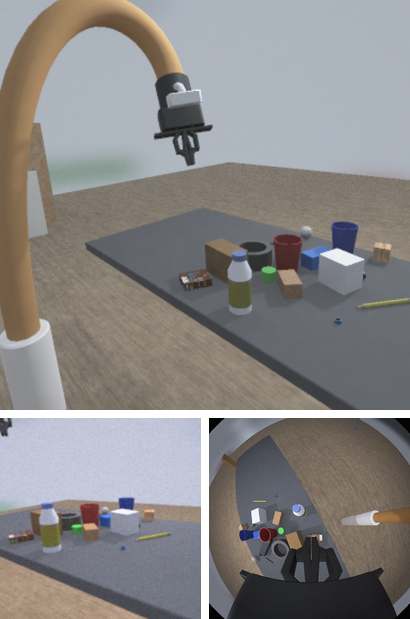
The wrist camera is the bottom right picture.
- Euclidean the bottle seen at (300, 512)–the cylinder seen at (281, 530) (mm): 165
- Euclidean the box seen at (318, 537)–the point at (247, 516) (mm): 513
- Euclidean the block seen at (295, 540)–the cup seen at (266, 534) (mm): 186
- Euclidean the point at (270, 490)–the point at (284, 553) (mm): 396
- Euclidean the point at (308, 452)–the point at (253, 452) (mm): 965
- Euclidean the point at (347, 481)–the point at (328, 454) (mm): 637
